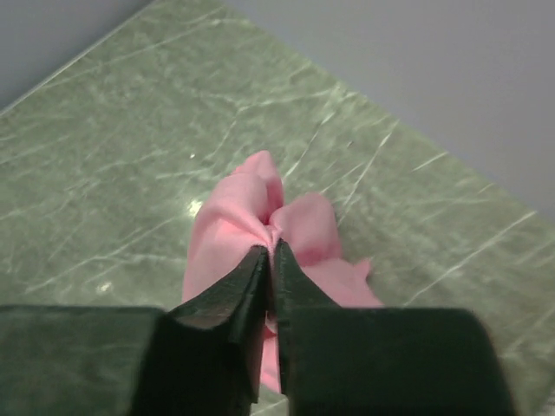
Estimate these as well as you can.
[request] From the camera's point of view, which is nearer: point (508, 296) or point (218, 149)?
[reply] point (508, 296)
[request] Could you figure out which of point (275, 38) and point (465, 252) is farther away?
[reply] point (275, 38)
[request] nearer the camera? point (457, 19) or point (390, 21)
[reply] point (457, 19)
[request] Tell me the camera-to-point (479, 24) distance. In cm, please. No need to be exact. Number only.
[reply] 37
